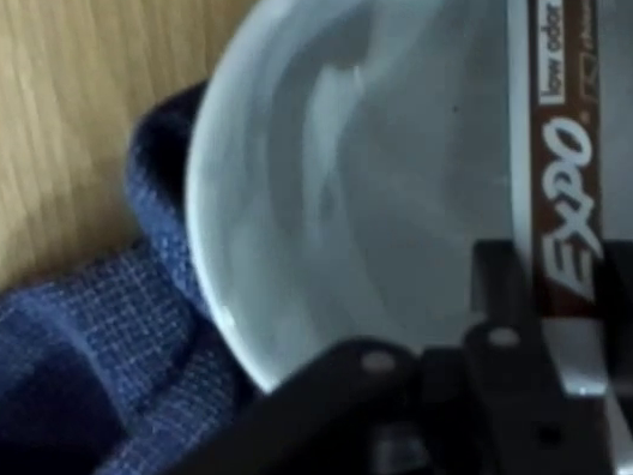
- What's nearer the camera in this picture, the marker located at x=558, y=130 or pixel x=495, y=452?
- Pixel x=495, y=452 is the nearer one.
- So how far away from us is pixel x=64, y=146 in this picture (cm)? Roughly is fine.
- Roughly 24cm from the viewpoint.
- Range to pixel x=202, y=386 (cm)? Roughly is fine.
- 24cm or so.
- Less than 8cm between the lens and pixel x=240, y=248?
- no
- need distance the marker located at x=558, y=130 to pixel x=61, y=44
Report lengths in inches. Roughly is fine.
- That's roughly 5in.
